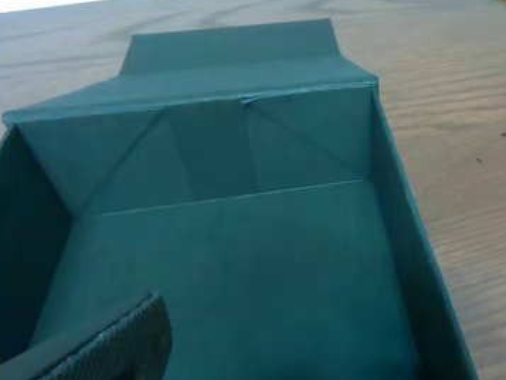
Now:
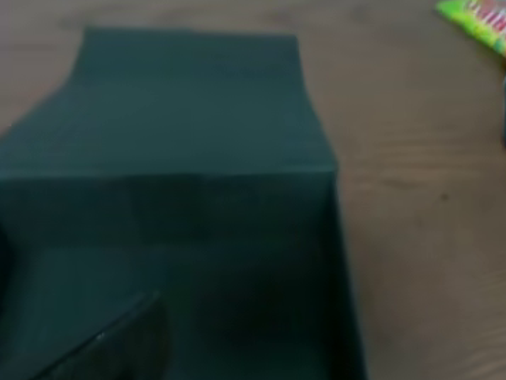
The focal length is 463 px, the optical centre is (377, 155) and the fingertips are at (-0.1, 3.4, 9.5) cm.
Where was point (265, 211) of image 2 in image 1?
[311, 143]
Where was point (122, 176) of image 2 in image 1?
[162, 108]
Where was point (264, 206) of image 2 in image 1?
[309, 136]
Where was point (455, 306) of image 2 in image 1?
out of view
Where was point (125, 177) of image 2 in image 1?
[164, 108]
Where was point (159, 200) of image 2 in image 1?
[202, 137]
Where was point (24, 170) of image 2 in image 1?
[66, 109]
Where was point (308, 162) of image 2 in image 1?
[346, 81]
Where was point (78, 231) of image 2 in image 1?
[127, 185]
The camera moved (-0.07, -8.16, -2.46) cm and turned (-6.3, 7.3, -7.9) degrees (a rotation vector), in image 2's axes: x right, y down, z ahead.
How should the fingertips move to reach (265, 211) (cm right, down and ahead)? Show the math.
Same point in image 1: (311, 143)
Lens distortion: small
Corrected for the turn = (311, 143) rotated by (6.3, -7.3, 7.9) degrees = (254, 77)
Shift in y = 77 − 211 = -134 px
Pixels from centre = 77 − 155 = -78 px
Depth = (focal length × move down − pixels from centre × move ahead) ÷ shift = (463 × (-8.16) − (-78) × (-2.46)) ÷ (-134) = (-3778.08 − 191.88) ÷ (-134) = -3969.96 ÷ (-134) = 29.6 cm
Right of the camera = (x − centre x) × depth ÷ focal length = (265 − 377) × 29.6 ÷ 463 = -7.2 cm
Down from the camera = (y − centre y) × depth ÷ focal length = (211 − 155) × 29.6 ÷ 463 = 3.6 cm
Offset = (right, down, depth) − fingertips = (-7.2, 3.6, 29.6) − (-0.1, 3.4, 9.5) = (-7.1, 0.2, 20.1) cm
Between the fingers? no
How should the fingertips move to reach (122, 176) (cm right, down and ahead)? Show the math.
Same point in image 1: (162, 108)
Lens distortion: small
Corrected for the turn = (162, 108) rotated by (6.3, -7.3, 7.9) degrees = (93, 14)
Shift in y = 14 − 176 = -162 px
Pixels from centre = 14 − 155 = -141 px
Depth = (focal length × move down − pixels from centre × move ahead) ÷ shift = (463 × (-8.16) − (-141) × (-2.46)) ÷ (-162) = (-3778.08 − 346.86) ÷ (-162) = -4124.94 ÷ (-162) = 25.5 cm
Right of the camera ≈ -14.2 cm
Down from the camera ≈ 1.2 cm
Offset = (right, down, depth) − fingertips = (-14.2, 1.2, 25.5) − (-0.1, 3.4, 9.5) = (-14.1, -2.2, 16.0) cm
Between the fingers? no
